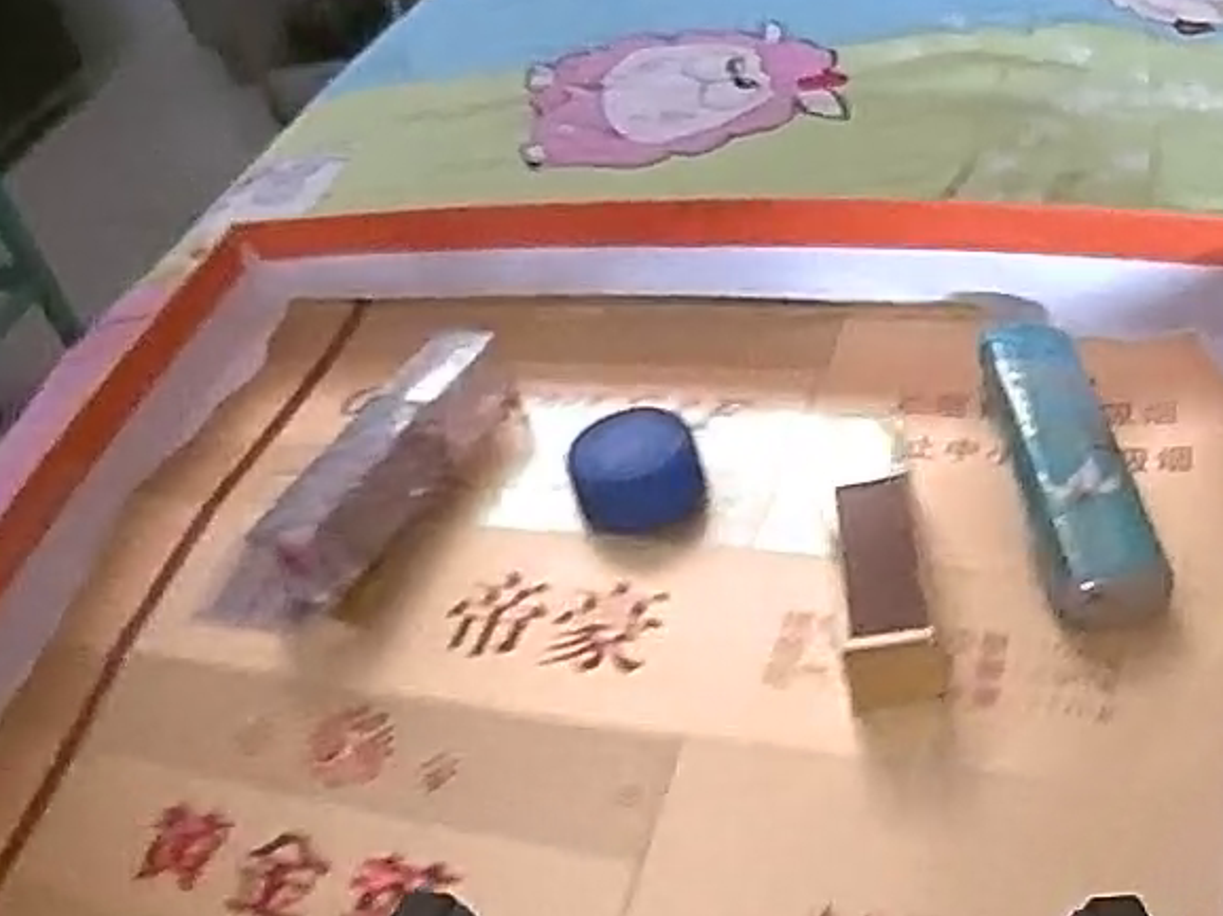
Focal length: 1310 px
Is the horizontal gap from the silver wrapped bar to the left edge bigger than half the image width? No.
If the camera pans left, does the silver wrapped bar leave the frame later or earlier than whatever is at the centre right now? Later.
Where should a highlight box go to cover the teal lighter, right or left? Right.
Listing them right to left as the camera sees them, which should I name first, the teal lighter or the blue round cap seen at (633,474)? The teal lighter.
